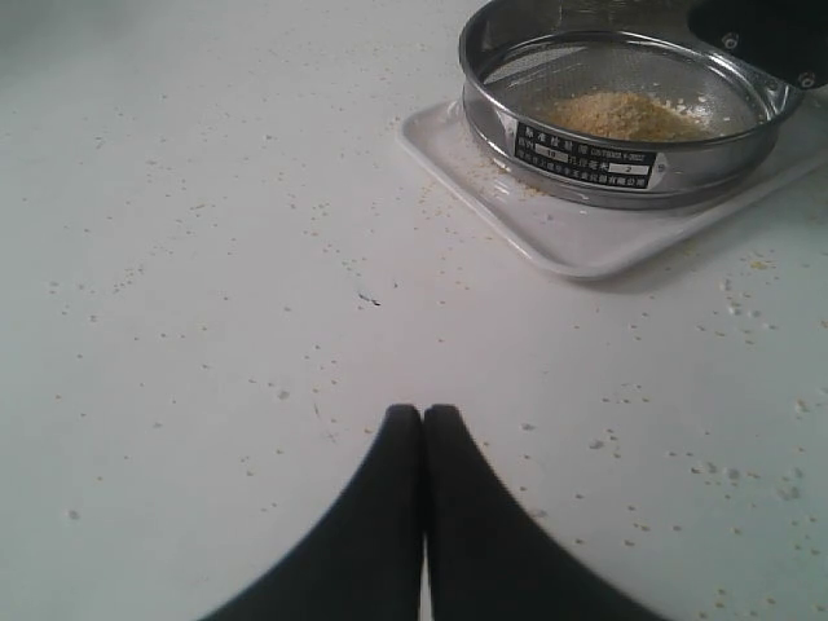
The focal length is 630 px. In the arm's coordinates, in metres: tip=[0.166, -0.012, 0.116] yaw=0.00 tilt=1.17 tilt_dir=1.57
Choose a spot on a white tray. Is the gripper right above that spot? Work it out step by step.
White tray: at (573, 239)
Spot straight below the gripper: below the image
Offset right in the image ≈ 0.085 m
Offset up in the image ≈ 0.201 m
Image right, in the arm's axes = (cos(yaw), sin(yaw)) = (cos(0.00), sin(0.00)) = (1.000, 0.000)
Image up, in the arm's axes = (-sin(yaw), cos(yaw)) = (0.000, 1.000)
Move = offset right × image right + offset up × image up = 0.085 × (1.000, 0.000) + 0.201 × (0.000, 1.000) = (0.085, 0.201) m
Target = tip + move = (0.166, -0.012) + (0.085, 0.201) = (0.251, 0.189) m
Length of the move = √(0.085² + 0.201²) = 0.218 m
Lined up (within 0.02 m)? 0.218 ≥ 0.02, so no
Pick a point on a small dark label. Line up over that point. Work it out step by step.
Small dark label: at (593, 164)
Spot straight below the gripper: below the image
Offset right in the image ≈ 0.093 m
Offset up in the image ≈ 0.222 m
Image right, in the arm's axes = (cos(yaw), sin(yaw)) = (cos(0.00), sin(0.00)) = (1.000, 0.000)
Image up, in the arm's axes = (-sin(yaw), cos(yaw)) = (0.000, 1.000)
Move = offset right × image right + offset up × image up = 0.093 × (1.000, 0.000) + 0.222 × (0.000, 1.000) = (0.093, 0.222) m
Target = tip + move = (0.166, -0.012) + (0.093, 0.222) = (0.259, 0.210) m
Length of the move = √(0.093² + 0.222²) = 0.241 m
Lined up to begin with (within 0.02 m)? 0.241 ≥ 0.02, so no
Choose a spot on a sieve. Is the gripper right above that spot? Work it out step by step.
Sieve: at (533, 54)
Spot straight below the gripper: below the image
Offset right in the image ≈ 0.084 m
Offset up in the image ≈ 0.383 m
Image right, in the arm's axes = (cos(yaw), sin(yaw)) = (cos(0.00), sin(0.00)) = (1.000, 0.000)
Image up, in the arm's axes = (-sin(yaw), cos(yaw)) = (0.000, 1.000)
Move = offset right × image right + offset up × image up = 0.084 × (1.000, 0.000) + 0.383 × (0.000, 1.000) = (0.084, 0.383) m
Target = tip + move = (0.166, -0.012) + (0.084, 0.383) = (0.250, 0.371) m
Length of the move = √(0.084² + 0.383²) = 0.392 m
Lined up (within 0.02 m)? 0.392 ≥ 0.02, so no
